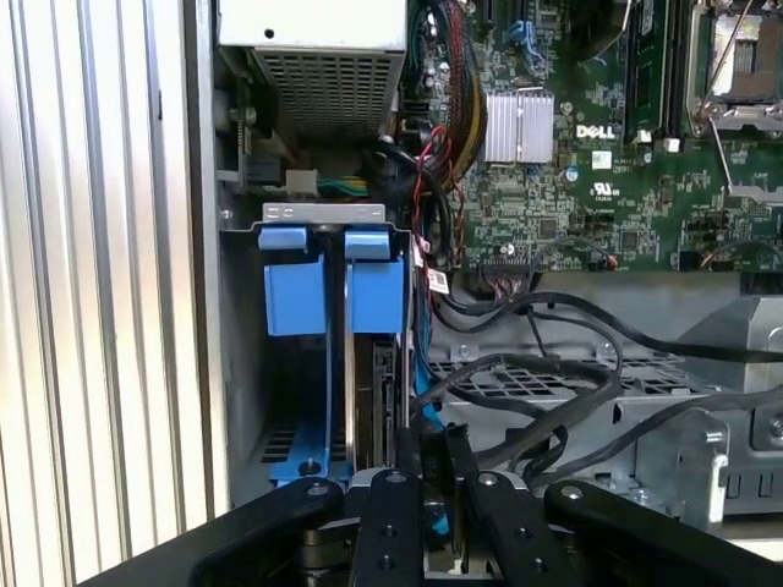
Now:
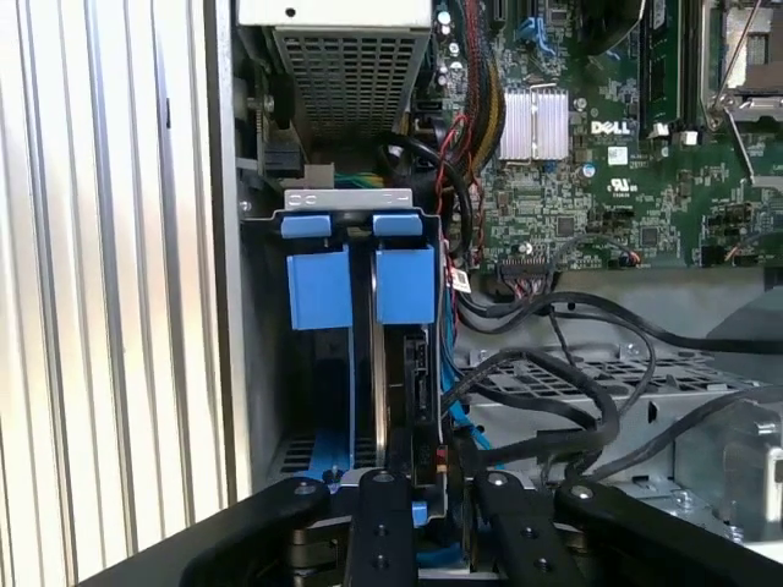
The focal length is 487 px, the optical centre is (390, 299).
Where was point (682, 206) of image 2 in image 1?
[662, 210]
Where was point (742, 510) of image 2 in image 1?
[689, 509]
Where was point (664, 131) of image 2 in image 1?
[647, 138]
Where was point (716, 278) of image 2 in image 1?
[694, 280]
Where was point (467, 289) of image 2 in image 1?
[446, 290]
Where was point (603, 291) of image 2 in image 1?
[582, 291]
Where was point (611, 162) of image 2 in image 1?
[594, 166]
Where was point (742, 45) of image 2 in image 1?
[728, 52]
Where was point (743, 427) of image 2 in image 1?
[695, 433]
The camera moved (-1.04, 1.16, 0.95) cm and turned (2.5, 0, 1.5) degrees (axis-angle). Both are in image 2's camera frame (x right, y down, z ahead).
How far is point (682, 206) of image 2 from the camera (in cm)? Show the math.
Match in image 1: (662, 210)
Lens distortion: small
Corrected for the turn = (662, 210) rotated by (-2.5, 0, -1.5) degrees = (658, 225)
Disparity in x = 658 - 682 = -24 px
Pixels from centre = 658 - 390 = 268 px
Depth = (focal length × move right - pixels from centre × move ahead) / disparity = (487 × (-1.04) - 268 × 0.95) / (-24) = (-506.48 - 254.6) / (-24) = -761.08 / (-24) = 31.7 cm
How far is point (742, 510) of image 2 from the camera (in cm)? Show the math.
Match in image 1: (689, 509)
Lens distortion: small
Corrected for the turn = (689, 509) rotated by (-2.5, 0, -1.5) degrees = (701, 527)
Disparity in x = 701 - 742 = -41 px
Pixels from centre = 701 - 390 = 311 px
Depth = (focal length × move right - pixels from centre × move ahead) / disparity = (487 × (-1.04) - 311 × 0.95) / (-41) = (-506.48 - 295.45) / (-41) = -801.93 / (-41) = 19.6 cm
